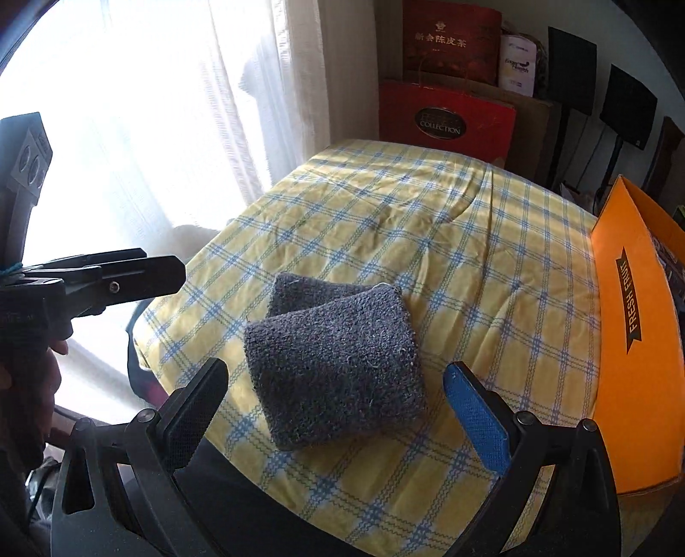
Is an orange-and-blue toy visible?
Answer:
No.
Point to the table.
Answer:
(385,214)
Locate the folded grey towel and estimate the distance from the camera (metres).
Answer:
(333,369), 0.11 m
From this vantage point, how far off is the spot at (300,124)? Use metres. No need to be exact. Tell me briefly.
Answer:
From the viewpoint of this photo, the spot at (300,124) is 0.32 m away.
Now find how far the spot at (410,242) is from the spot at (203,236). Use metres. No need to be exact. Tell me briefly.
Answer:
The straight-line distance between the spot at (203,236) and the spot at (410,242) is 0.40 m.
